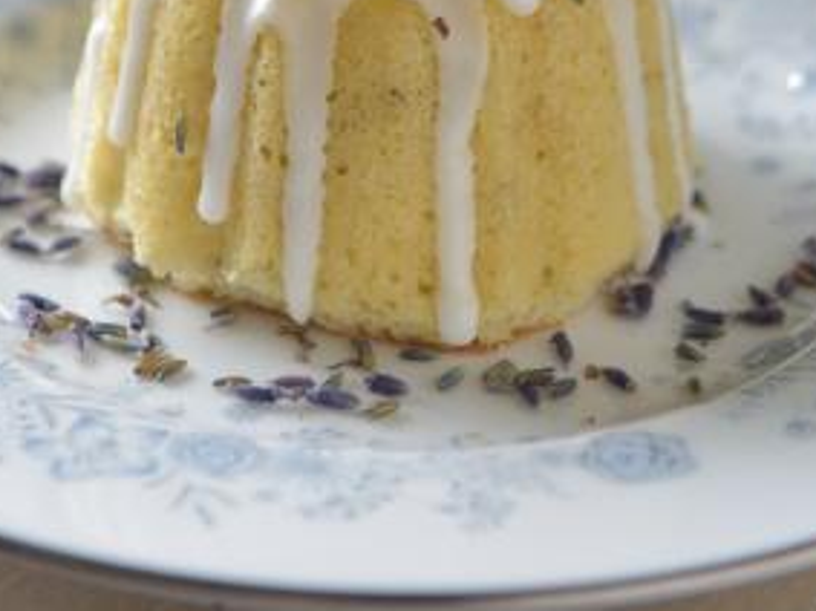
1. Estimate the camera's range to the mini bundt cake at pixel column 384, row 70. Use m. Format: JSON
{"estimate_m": 0.481}
